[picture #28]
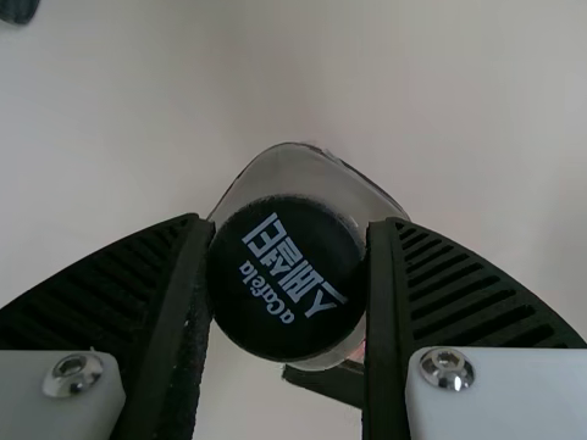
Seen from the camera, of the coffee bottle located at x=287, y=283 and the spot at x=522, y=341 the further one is the coffee bottle located at x=287, y=283.
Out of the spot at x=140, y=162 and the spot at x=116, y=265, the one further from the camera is the spot at x=140, y=162.
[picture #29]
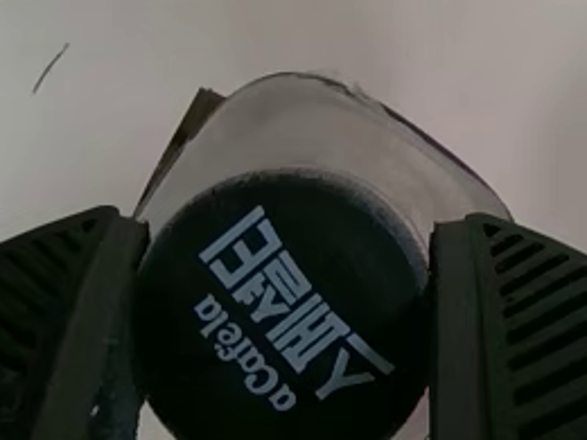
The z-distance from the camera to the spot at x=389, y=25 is 32.2 centimetres.
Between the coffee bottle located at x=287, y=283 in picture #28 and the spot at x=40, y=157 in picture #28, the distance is 26.8 centimetres.
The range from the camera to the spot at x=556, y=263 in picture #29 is 11.2 centimetres.
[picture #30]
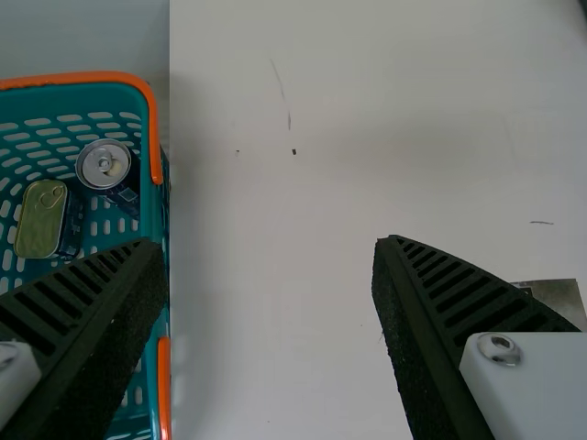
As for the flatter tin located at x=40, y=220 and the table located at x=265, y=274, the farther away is the flatter tin.
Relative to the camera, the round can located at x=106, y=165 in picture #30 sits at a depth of 34.8 centimetres.
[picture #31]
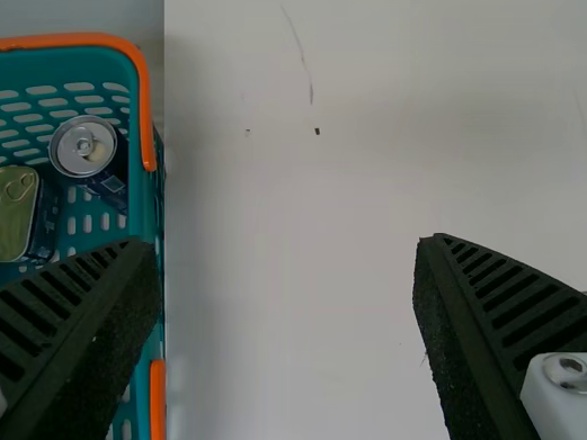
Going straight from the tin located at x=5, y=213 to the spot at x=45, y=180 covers 5.6 centimetres.
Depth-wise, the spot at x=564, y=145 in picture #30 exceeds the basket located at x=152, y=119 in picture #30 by 6.8 centimetres.
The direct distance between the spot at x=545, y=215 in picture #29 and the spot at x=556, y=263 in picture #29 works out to 20.7 centimetres.
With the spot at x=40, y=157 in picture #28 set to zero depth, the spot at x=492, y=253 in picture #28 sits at -5.4 centimetres.
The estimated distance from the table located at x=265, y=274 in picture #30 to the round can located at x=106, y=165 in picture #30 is 18.8 centimetres.
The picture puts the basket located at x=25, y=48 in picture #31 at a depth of 35.0 centimetres.
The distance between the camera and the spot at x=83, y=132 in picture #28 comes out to 31.5 centimetres.
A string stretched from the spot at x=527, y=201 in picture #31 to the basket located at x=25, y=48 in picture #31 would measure 41.7 centimetres.
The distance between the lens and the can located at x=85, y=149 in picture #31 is 35.7 centimetres.
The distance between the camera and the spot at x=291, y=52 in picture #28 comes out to 29.2 centimetres.
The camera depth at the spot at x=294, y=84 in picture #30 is 39.0 centimetres.
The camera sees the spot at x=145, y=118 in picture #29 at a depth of 33.3 centimetres.
